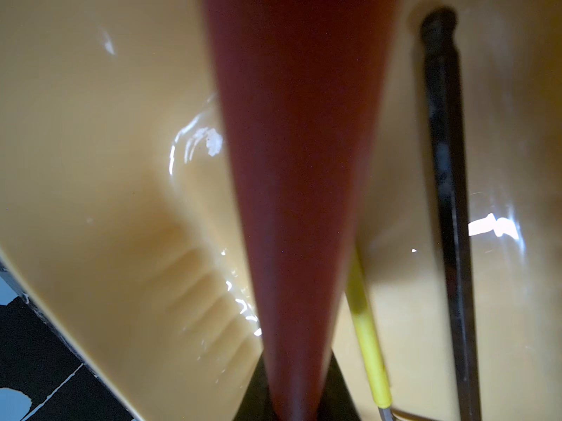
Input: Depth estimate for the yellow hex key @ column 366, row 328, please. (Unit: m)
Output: Roughly 0.107 meters.
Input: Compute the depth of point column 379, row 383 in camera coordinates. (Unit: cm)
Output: Roughly 11.8 centimeters.
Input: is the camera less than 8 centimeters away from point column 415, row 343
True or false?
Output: False.
